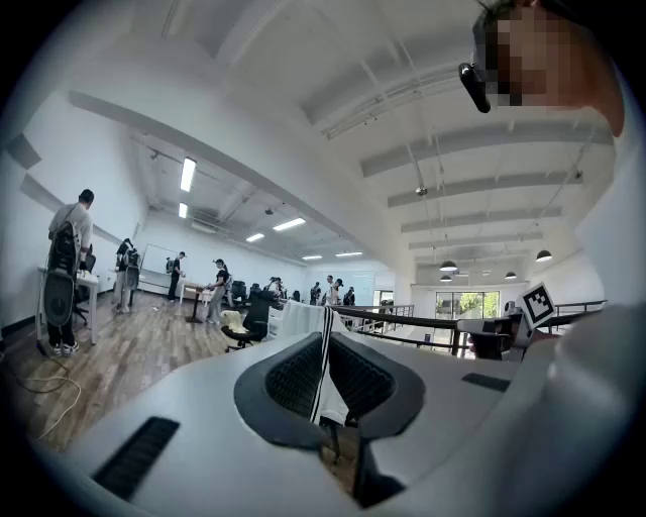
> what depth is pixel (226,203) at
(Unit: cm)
Roughly 423.5 cm from the viewpoint.
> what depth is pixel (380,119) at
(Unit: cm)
Roughly 177.2 cm from the viewpoint.
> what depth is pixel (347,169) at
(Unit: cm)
Roughly 251.2 cm from the viewpoint.
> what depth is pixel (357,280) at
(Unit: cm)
Roughly 633.6 cm from the viewpoint.
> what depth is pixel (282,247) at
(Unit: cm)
Roughly 676.5 cm from the viewpoint.
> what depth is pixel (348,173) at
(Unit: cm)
Roughly 256.2 cm from the viewpoint.
